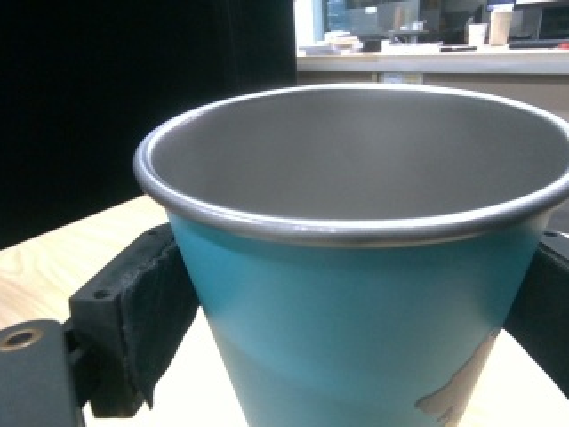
depth to the spot at pixel (x=160, y=162) (inches): 3.2
the spot at pixel (x=548, y=342) distance from lens (inches): 3.0
range the spot at pixel (x=568, y=303) to the spot at pixel (x=59, y=205) (inches): 51.8
camera range to the spot at pixel (x=312, y=25) (inches): 161.2
estimated depth of the spot at pixel (x=568, y=303) (inches): 2.8
the spot at pixel (x=104, y=185) z-depth (inches): 50.0
sensor-to-spot at pixel (x=521, y=152) distance (inches): 3.3
